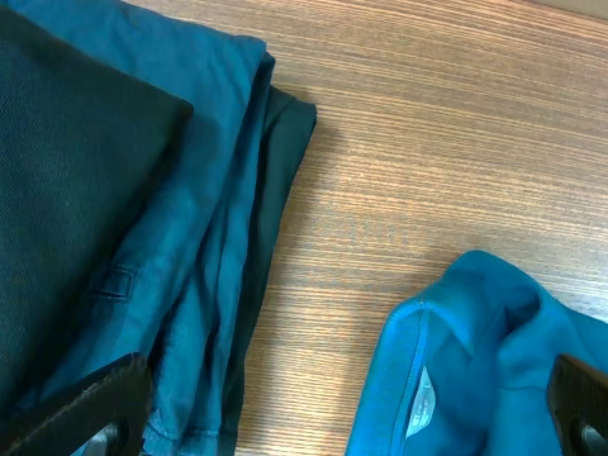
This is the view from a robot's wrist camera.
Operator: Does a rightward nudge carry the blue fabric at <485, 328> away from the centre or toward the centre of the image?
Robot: Away from the centre.
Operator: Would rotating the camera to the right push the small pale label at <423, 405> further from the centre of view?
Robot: No.
